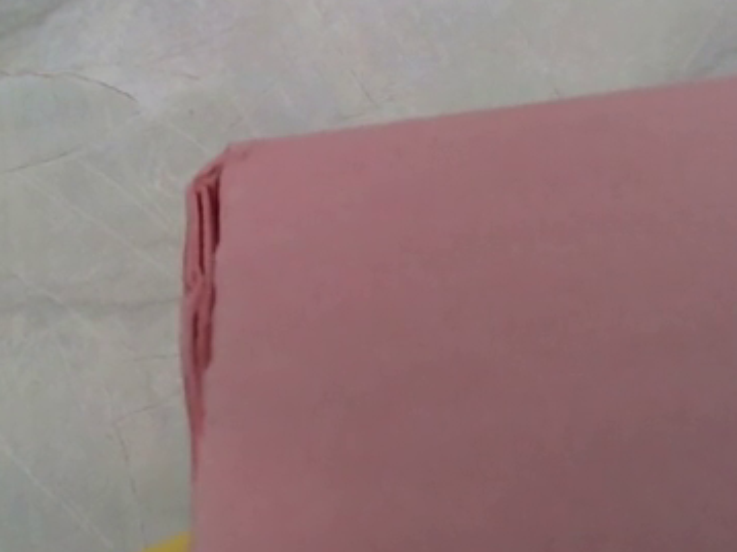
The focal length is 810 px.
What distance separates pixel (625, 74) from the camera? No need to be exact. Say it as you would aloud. One hundred eighty-nine millimetres.
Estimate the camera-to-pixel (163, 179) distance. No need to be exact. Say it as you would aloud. One hundred ninety-three millimetres.
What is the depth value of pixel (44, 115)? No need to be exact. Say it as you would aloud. Two hundred thirteen millimetres.
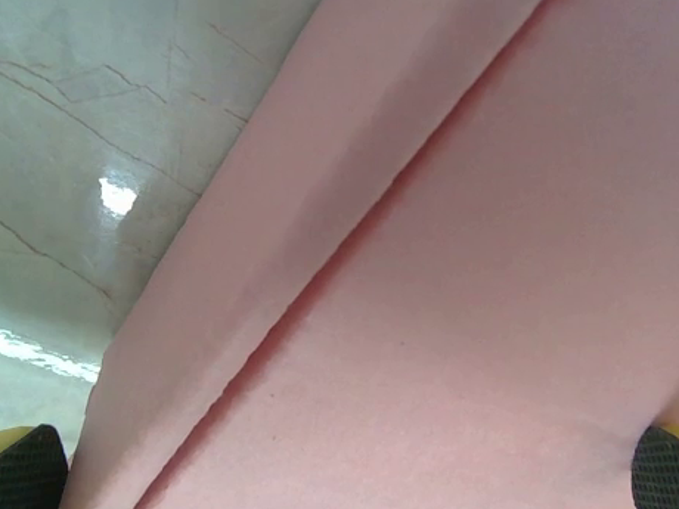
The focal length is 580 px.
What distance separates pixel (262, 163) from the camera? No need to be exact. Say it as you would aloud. Seventy-seven millimetres.
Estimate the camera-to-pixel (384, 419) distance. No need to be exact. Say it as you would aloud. Eighty millimetres.
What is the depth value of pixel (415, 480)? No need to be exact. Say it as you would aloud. Eighty-nine millimetres.
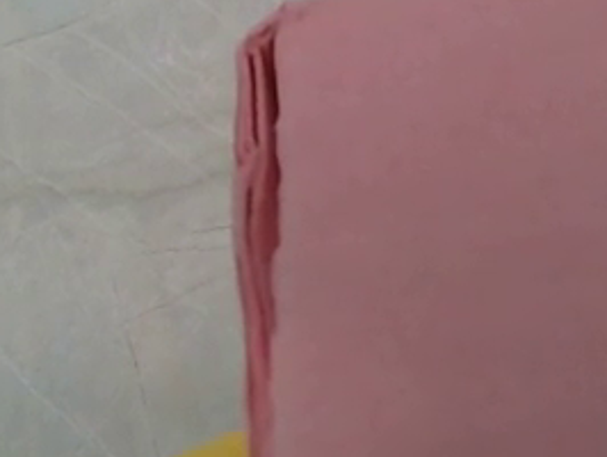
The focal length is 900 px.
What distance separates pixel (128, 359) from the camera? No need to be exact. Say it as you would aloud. One hundred sixty-three millimetres.
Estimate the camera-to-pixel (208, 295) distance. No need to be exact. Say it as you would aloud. One hundred sixty-five millimetres.
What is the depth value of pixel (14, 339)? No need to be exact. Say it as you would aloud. One hundred seventy-one millimetres.
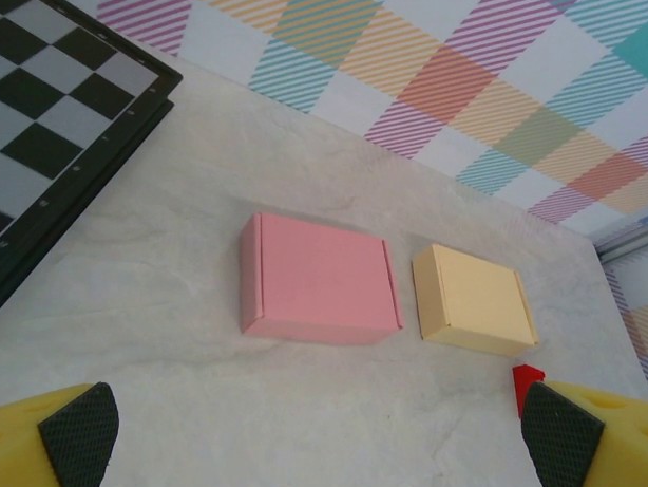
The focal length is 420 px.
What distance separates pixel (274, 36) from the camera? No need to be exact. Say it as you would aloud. Four hundred sixty-five millimetres.
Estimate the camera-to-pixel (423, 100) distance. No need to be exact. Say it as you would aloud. Five hundred forty-two millimetres.
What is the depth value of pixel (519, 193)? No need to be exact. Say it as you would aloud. Seven hundred three millimetres.
